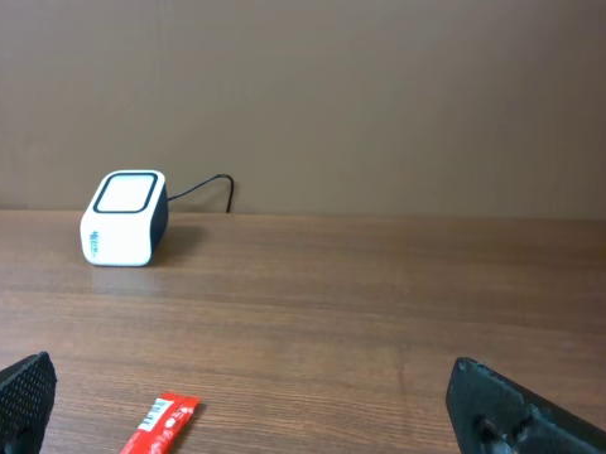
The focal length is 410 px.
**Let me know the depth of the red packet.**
11.8 inches

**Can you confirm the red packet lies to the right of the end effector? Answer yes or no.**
no

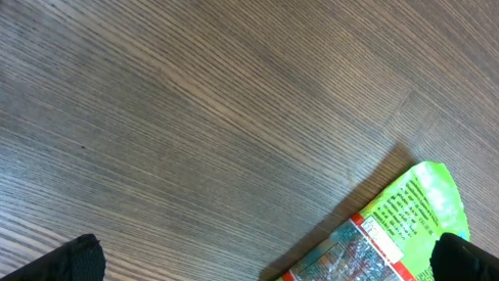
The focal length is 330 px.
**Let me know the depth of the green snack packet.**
10.8 inches

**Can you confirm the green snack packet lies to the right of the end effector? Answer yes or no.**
yes

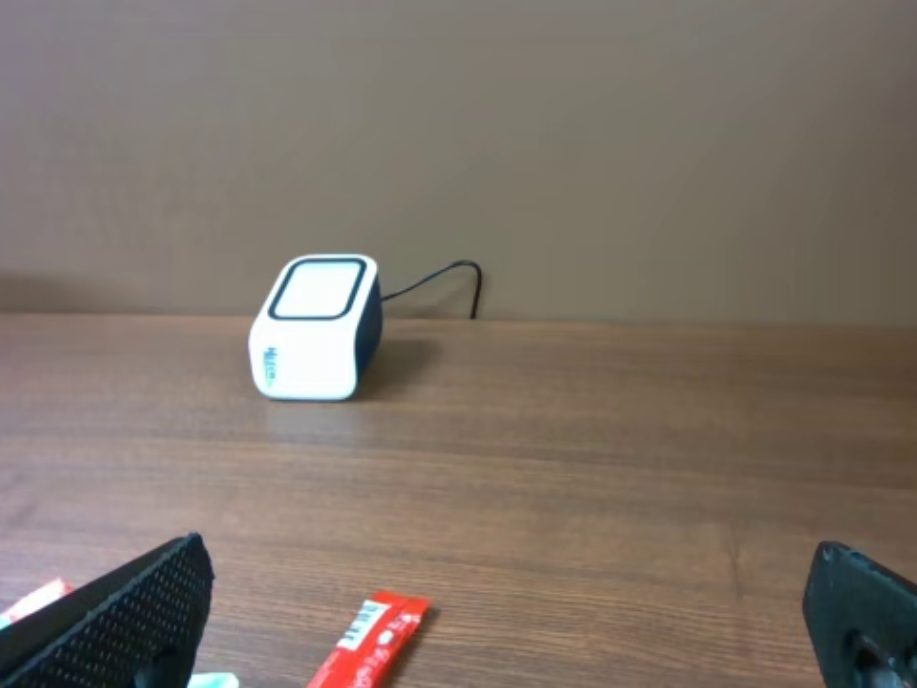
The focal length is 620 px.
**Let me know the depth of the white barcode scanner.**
19.4 inches

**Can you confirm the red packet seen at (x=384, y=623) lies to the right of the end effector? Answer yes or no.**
no

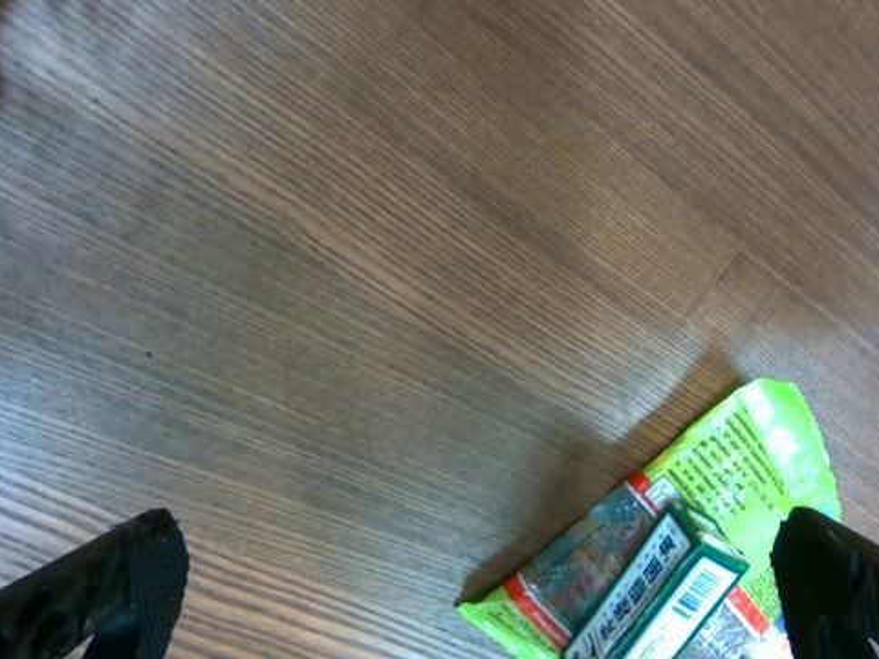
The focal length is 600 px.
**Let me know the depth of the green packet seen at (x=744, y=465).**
10.6 inches

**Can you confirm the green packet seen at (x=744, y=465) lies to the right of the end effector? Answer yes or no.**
yes

